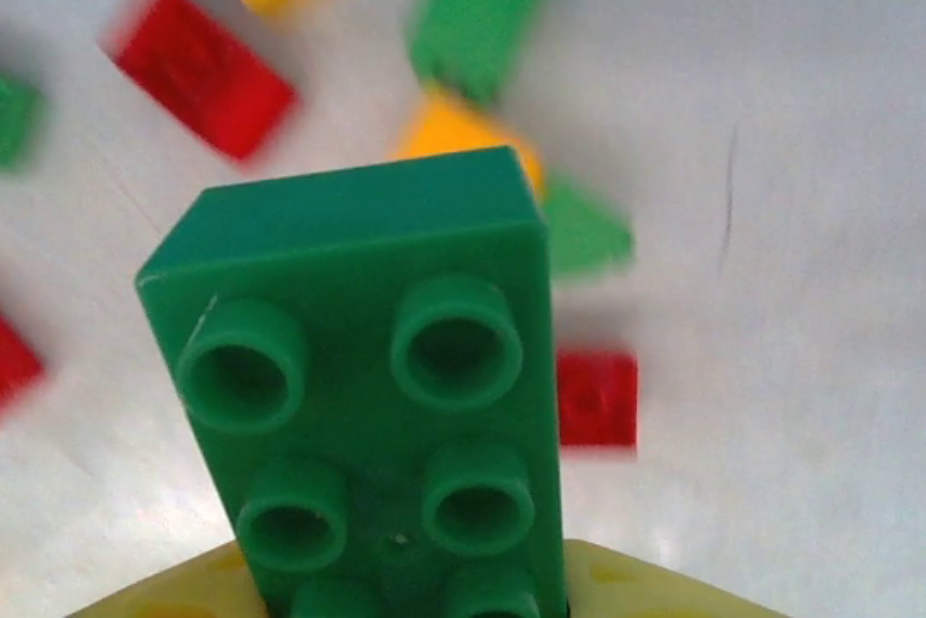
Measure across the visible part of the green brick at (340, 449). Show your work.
True size ≈ 3.3 cm
Endpoints: (205, 458), (557, 436)
Apparent size = √((557 - 205)² + (458 - 436)²) = 353 px
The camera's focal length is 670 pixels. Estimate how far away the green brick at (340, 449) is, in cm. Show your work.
Distance = focal length × true size / apparent size = 670 × 3.3 / 353 = 6.3 cm
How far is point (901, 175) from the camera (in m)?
0.213
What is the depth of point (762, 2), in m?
0.209
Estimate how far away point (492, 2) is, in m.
0.189
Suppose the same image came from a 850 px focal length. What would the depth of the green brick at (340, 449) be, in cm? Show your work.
Distance = focal length × true size / apparent size = 850 × 3.3 / 353 = 7.9 cm
